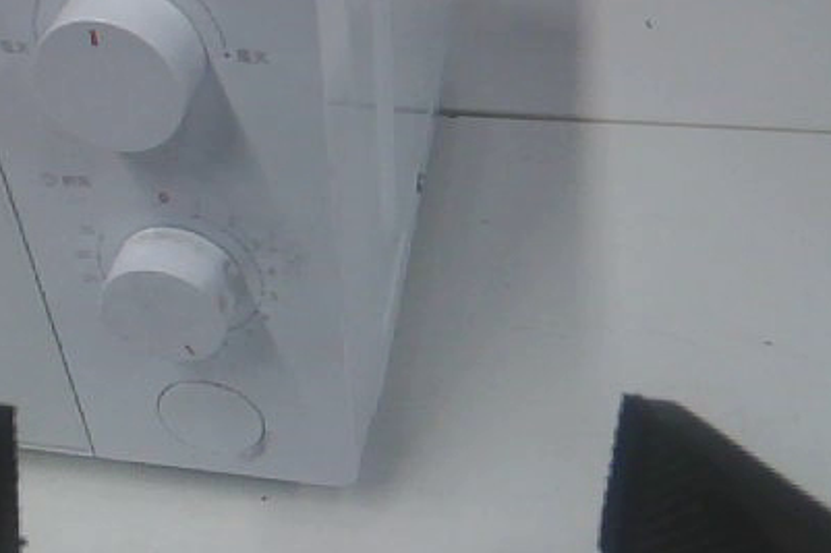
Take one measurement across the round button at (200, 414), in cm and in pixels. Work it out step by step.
Actual size ≈ 3.6 cm
Endpoints: (158, 403), (265, 431)
Apparent size = sqrt((265 - 158)^2 + (431 - 403)^2) = 111 px
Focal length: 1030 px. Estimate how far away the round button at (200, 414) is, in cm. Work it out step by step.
Depth = focal length * actual size / apparent size = 1030 * 3.6 / 111 = 33.4 cm
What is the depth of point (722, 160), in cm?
49.6
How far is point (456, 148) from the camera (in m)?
0.52
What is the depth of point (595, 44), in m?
0.58
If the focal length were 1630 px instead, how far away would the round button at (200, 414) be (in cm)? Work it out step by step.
Depth = focal length * actual size / apparent size = 1630 * 3.6 / 111 = 52.9 cm
